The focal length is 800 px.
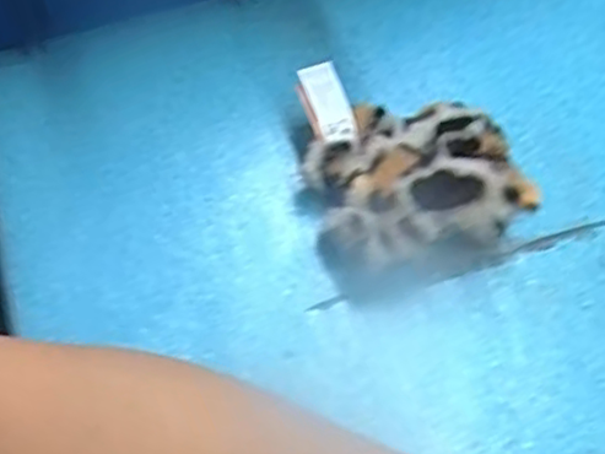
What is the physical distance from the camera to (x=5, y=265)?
38.6cm

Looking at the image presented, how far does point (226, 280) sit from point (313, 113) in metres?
0.10

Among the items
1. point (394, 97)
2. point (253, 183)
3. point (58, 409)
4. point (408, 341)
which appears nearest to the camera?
point (58, 409)

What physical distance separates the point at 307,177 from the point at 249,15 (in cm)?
13.7

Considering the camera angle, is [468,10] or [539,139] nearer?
[539,139]

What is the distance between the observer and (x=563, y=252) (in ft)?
1.33

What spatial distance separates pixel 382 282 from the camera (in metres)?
0.38

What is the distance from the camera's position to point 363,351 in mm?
370

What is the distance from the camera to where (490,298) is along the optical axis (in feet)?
1.27

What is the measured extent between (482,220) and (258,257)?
0.11m

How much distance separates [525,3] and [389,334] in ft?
0.84

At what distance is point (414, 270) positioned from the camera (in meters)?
0.38

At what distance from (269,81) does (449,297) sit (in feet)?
0.54

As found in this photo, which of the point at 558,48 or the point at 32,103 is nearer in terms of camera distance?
the point at 32,103

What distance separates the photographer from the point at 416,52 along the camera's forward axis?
479 millimetres

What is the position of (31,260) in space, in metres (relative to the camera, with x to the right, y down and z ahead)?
(-0.130, 0.016, 0.387)

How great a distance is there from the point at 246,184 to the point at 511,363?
6.37 inches

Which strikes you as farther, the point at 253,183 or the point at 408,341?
the point at 253,183

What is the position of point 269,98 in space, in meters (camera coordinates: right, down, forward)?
(-0.019, -0.072, 0.448)

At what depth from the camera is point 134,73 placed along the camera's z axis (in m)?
0.45

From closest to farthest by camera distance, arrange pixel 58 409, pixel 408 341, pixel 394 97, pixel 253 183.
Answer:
pixel 58 409
pixel 408 341
pixel 253 183
pixel 394 97

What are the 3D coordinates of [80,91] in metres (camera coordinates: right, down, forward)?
(-0.124, -0.076, 0.448)

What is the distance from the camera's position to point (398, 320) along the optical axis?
14.88 inches
